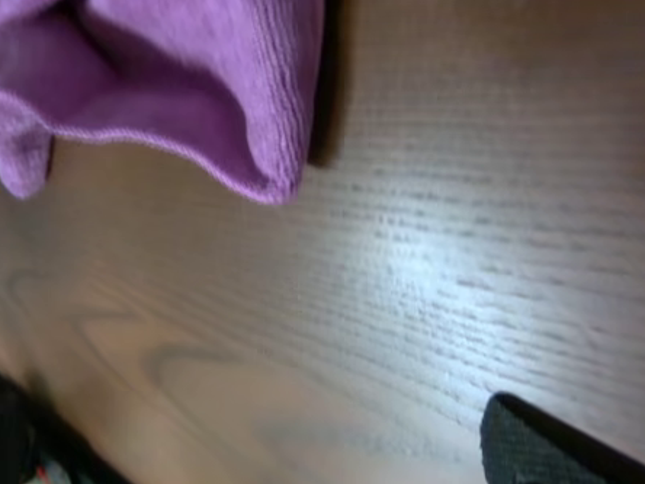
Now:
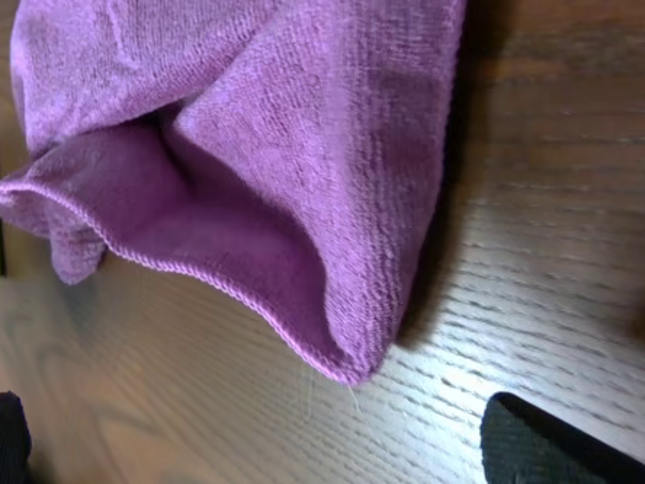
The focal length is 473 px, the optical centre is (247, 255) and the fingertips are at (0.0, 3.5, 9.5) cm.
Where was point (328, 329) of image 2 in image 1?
[252, 160]
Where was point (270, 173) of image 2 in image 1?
[183, 32]
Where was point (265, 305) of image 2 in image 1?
[195, 151]
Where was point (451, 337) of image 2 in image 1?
[355, 147]
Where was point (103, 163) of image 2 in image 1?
[26, 53]
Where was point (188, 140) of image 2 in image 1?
[102, 18]
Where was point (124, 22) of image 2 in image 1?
out of view
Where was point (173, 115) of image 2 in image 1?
out of view
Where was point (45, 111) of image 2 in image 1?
out of view
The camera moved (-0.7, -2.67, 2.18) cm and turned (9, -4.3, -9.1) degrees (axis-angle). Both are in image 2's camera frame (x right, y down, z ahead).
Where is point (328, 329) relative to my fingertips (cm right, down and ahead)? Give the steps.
Match in image 1: (252, 160)
Lens distortion: small
Corrected for the turn = (252, 160) rotated by (-9, 4.3, 9.1) degrees = (296, 240)
Shift in y = 240 − 329 = -89 px
Pixels from centre = 240 − 255 = -15 px
Depth = (focal length × move down − pixels from centre × move ahead) / shift = (473 × (-2.67) − (-15) × 2.18) / (-89) = (-1262.91 − (-32.7)) / (-89) = -1230.21 / (-89) = 13.8 cm
Right of the camera = (x − centre x) × depth / focal length = (328 − 247) × 13.8 / 473 = 2.4 cm
Down from the camera = (y − centre y) × depth / focal length = (329 − 255) × 13.8 / 473 = 2.2 cm
Offset = (right, down, depth) − fingertips = (2.4, 2.2, 13.8) − (0.0, 3.5, 9.5) = (2.4, -1.3, 4.3) cm
Between the fingers? no
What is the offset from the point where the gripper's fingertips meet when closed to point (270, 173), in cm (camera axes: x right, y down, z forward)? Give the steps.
Match in image 1: (183, 32)
Lens distortion: small
Corrected for the turn = (183, 32) rotated by (-9, 4.3, 9.1) degrees = (250, 114)
Shift in y = 114 − 173 = -59 px
Pixels from centre = 114 − 255 = -141 px
Depth = (focal length × move down − pixels from centre × move ahead) / shift = (473 × (-2.67) − (-141) × 2.18) / (-59) = (-1262.91 − (-307.38)) / (-59) = -955.53 / (-59) = 16.2 cm
Right of the camera = (x − centre x) × depth / focal length = (270 − 247) × 16.2 / 473 = 0.8 cm
Down from the camera = (y − centre y) × depth / focal length = (173 − 255) × 16.2 / 473 = -2.8 cm
Offset = (right, down, depth) − fingertips = (0.8, -2.8, 16.2) − (0.0, 3.5, 9.5) = (0.8, -6.3, 6.7) cm
Between the fingers? no
